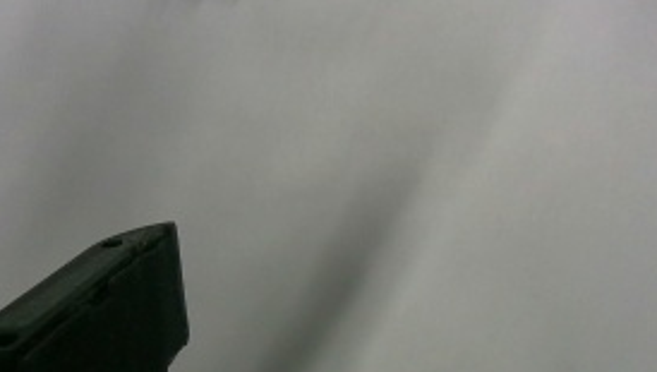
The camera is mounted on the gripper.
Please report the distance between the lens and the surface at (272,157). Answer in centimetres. I'd estimate 16.9 centimetres.
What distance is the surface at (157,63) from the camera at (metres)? About 0.166 metres from the camera.
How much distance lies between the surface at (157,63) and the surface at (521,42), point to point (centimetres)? roughly 11.7 centimetres
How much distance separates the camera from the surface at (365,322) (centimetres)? That's 17.2 centimetres.
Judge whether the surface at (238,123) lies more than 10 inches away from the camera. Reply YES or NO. NO
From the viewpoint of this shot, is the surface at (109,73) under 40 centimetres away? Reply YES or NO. YES
